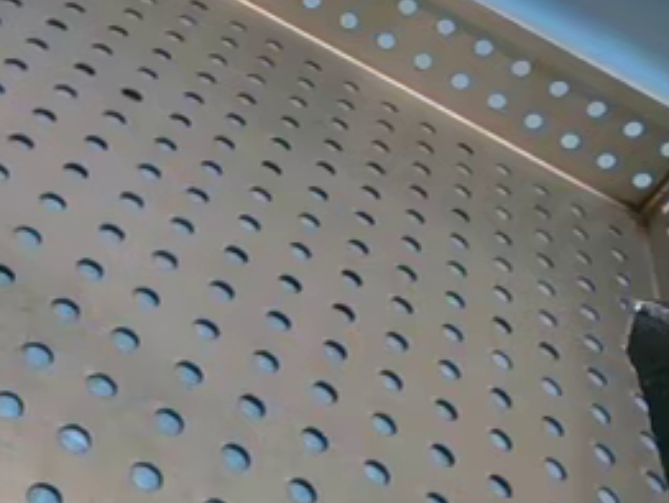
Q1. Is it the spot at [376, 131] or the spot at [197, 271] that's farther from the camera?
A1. The spot at [376, 131]

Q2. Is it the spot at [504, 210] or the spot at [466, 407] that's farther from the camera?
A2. The spot at [504, 210]

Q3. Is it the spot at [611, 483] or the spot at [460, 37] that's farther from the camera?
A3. The spot at [460, 37]

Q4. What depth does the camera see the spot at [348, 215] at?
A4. 28.7 cm

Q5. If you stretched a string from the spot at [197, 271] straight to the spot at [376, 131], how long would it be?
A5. 11.5 cm

